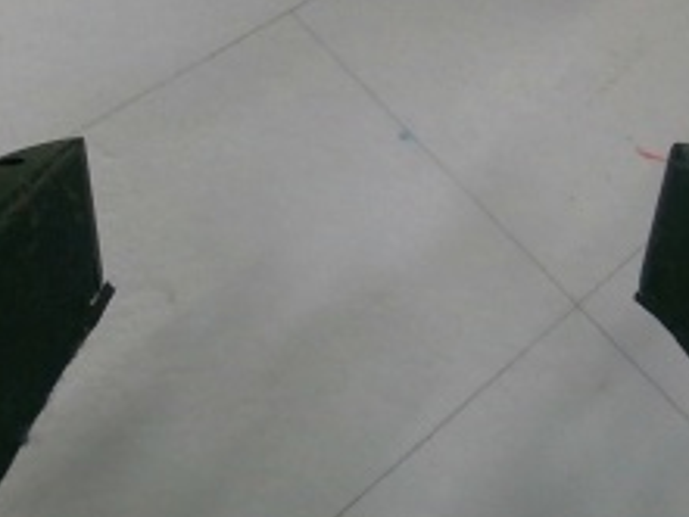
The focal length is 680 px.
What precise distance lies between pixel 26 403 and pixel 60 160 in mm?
31

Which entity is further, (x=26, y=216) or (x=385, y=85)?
(x=385, y=85)

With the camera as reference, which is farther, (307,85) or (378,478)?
(307,85)

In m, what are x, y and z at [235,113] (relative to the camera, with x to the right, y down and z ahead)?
(-0.024, -0.031, 0.144)

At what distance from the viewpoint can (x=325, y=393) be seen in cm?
12.1

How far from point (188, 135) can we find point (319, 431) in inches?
2.62

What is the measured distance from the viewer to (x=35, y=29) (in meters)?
0.15

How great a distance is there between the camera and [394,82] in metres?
0.15

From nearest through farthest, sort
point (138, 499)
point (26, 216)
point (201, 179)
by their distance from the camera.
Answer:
point (26, 216) → point (138, 499) → point (201, 179)

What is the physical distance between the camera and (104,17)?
15.1 centimetres

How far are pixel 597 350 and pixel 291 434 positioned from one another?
0.06 metres

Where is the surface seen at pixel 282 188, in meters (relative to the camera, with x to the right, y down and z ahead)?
(-0.013, -0.014, 0.138)

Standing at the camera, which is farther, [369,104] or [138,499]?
[369,104]

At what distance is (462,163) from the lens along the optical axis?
144 millimetres

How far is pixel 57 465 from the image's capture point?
0.11 meters

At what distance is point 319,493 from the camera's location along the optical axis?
0.11m

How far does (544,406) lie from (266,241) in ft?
0.20

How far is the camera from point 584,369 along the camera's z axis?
0.13 meters

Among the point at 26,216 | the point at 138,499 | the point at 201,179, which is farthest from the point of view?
the point at 201,179

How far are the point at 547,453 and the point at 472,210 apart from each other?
4.9 cm

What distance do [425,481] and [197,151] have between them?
0.08 m

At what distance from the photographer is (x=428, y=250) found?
135 millimetres

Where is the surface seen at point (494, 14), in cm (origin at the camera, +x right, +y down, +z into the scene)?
(3.6, -5.9, 16.2)
